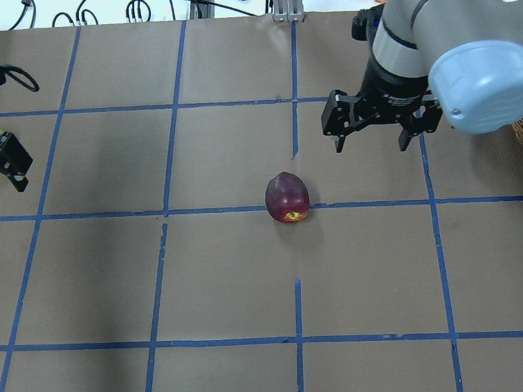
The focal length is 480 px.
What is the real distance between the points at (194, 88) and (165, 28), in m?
0.19
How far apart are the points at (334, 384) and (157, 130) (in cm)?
59.2
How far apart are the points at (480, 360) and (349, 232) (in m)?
0.29
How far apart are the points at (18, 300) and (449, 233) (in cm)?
75.9
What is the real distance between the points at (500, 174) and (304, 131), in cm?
37.5
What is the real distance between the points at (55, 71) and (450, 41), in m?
0.94
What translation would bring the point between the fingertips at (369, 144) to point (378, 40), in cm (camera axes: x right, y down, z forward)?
-2.2, -8.3, -17.9
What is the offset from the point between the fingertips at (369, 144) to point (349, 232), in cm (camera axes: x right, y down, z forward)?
-0.6, 13.1, 17.5
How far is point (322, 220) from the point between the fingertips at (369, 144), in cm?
22.2
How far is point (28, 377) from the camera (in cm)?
78.1
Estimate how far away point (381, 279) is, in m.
0.82
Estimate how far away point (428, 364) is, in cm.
76.0
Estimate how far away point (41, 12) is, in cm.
123.5
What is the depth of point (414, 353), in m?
0.77
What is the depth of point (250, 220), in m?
0.87
